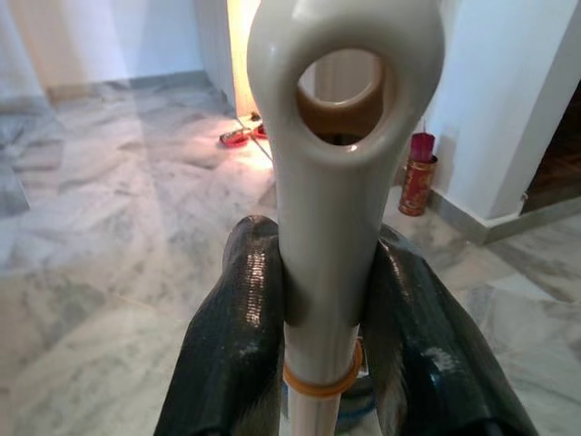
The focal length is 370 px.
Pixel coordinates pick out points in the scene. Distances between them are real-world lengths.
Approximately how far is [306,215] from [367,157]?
1.5cm

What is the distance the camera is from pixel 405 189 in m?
1.34

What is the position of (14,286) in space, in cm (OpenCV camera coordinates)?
(-81.1, 20.0, 106.7)

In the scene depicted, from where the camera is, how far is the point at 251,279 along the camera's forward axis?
2.74 inches

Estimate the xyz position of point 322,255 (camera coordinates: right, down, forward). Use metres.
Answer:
(0.005, 0.007, 0.072)

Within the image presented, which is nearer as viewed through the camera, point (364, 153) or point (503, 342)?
point (364, 153)

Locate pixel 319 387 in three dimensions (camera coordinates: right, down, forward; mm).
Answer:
(7, 48, 104)

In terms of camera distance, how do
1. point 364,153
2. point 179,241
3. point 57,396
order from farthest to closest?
point 179,241 > point 57,396 > point 364,153

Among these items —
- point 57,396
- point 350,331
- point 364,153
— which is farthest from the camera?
point 57,396

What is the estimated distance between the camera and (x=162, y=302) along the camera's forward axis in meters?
1.02

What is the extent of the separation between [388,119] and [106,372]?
1.00 metres

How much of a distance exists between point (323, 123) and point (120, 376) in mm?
979

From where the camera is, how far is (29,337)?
933mm

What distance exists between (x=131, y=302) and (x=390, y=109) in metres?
1.10

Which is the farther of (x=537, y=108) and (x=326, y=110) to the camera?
(x=537, y=108)

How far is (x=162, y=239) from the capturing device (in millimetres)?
1250

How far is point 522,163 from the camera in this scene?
1.09 meters

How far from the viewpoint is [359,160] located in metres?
0.06

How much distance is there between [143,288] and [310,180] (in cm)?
111.5

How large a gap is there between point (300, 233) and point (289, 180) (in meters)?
0.01

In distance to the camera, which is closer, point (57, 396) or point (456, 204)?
point (57, 396)

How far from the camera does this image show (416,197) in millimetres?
1327

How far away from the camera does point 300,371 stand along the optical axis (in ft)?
0.34
